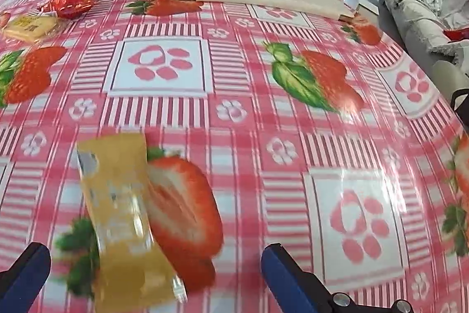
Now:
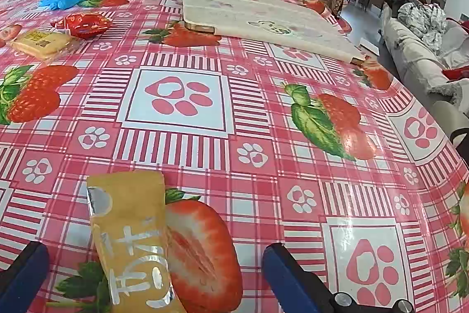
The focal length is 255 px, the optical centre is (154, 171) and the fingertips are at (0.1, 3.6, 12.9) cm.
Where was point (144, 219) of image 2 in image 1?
[127, 176]
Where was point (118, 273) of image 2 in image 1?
[104, 226]
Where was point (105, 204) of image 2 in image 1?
[93, 166]
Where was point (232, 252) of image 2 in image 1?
[212, 201]
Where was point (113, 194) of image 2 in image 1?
[99, 156]
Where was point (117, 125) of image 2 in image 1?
[103, 95]
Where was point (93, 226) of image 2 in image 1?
[83, 187]
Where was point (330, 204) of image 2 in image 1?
[312, 155]
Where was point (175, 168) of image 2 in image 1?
[157, 128]
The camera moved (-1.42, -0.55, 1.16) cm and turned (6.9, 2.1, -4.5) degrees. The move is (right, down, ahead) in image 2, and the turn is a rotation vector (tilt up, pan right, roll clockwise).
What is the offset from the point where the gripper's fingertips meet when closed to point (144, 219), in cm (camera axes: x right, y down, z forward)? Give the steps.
In image 1: (127, 176)
Lens distortion: small
Without the rotation = (127, 176) rotated by (-6.9, -2.1, 4.5) degrees = (116, 204)
Disparity in x = 116 - 144 = -28 px
Pixels from centre = 116 - 154 = -38 px
Depth = (focal length * move right - pixels from centre * move ahead) / disparity = (255 * (-1.42) - (-38) * 1.16) / (-28) = (-362.1 - (-44.08)) / (-28) = -318.02 / (-28) = 11.4 cm
Right of the camera = (x - centre x) * depth / focal length = (144 - 154) * 11.4 / 255 = -0.4 cm
Down from the camera = (y - centre y) * depth / focal length = (219 - 171) * 11.4 / 255 = 2.1 cm
Offset = (right, down, depth) - fingertips = (-0.4, 2.1, 11.4) - (0.1, 3.6, 12.9) = (-0.5, -1.5, -1.5) cm
If I closed now, would that point be between the fingertips? no
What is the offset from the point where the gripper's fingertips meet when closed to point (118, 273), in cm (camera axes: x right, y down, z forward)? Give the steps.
In image 1: (104, 226)
Lens distortion: small
Without the rotation = (104, 226) rotated by (-6.9, -2.1, 4.5) degrees = (87, 255)
Disparity in x = 87 - 118 = -31 px
Pixels from centre = 87 - 154 = -67 px
Depth = (focal length * move right - pixels from centre * move ahead) / disparity = (255 * (-1.42) - (-67) * 1.16) / (-31) = (-362.1 - (-77.72)) / (-31) = -284.38 / (-31) = 9.2 cm
Right of the camera ≈ -1.4 cm
Down from the camera ≈ 3.9 cm
Offset = (right, down, depth) - fingertips = (-1.4, 3.9, 9.2) - (0.1, 3.6, 12.9) = (-1.5, 0.3, -3.7) cm
If I closed now, would that point be between the fingertips? maybe
